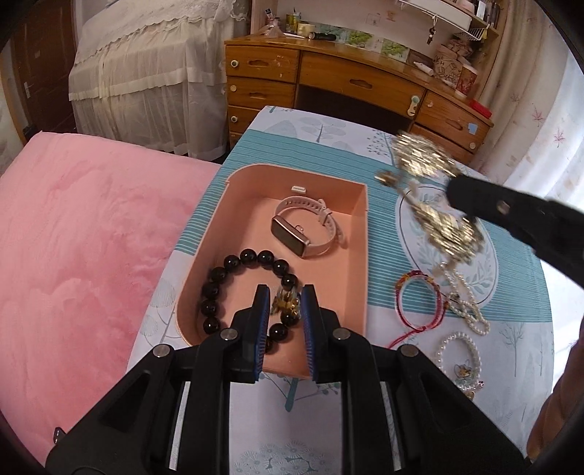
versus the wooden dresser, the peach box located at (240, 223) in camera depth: closer
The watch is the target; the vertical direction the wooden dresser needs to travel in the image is down.
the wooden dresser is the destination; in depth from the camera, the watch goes farther
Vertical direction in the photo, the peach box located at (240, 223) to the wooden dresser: up.
